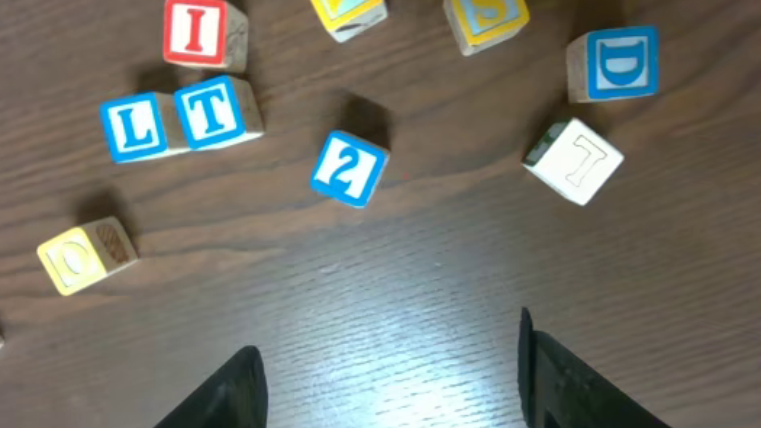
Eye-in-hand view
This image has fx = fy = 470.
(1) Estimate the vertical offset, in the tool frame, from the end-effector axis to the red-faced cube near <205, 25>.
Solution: For the arm to point straight at the red-faced cube near <205, 25>, its up/down shift in the end effector's frame is 5.7 centimeters up.
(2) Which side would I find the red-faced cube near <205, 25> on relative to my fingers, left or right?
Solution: That's left.
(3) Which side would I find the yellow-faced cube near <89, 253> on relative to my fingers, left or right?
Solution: That's left.
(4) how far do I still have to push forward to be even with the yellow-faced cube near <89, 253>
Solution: 14.1 centimeters in the pointing direction.
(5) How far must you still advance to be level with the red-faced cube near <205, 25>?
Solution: Something like 16.5 centimeters.
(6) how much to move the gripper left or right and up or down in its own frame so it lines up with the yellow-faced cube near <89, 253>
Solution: The gripper should go 15.5 centimeters to the left and 5.3 centimeters down.
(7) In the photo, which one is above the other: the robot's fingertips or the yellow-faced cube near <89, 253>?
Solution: In the photo, the yellow-faced cube near <89, 253> is above the robot's fingertips.
